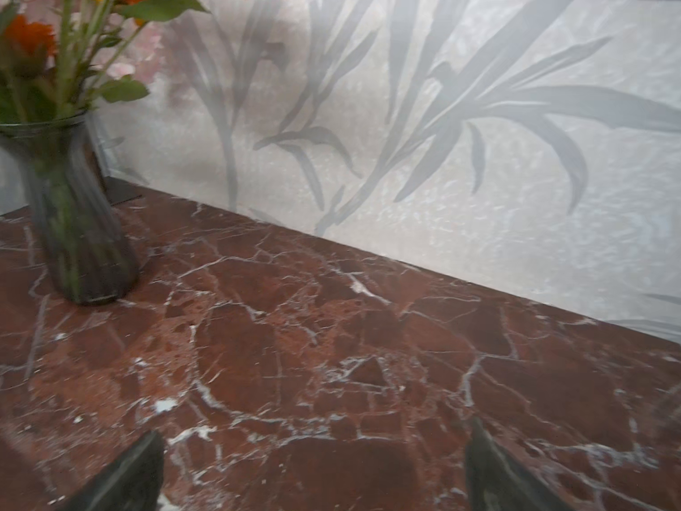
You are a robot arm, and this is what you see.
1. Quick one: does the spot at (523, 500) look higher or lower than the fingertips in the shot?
lower
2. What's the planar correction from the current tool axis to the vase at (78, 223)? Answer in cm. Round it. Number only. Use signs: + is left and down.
[28, 3]
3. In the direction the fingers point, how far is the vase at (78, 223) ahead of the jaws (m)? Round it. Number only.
0.28
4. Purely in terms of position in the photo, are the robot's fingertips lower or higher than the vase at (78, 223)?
lower
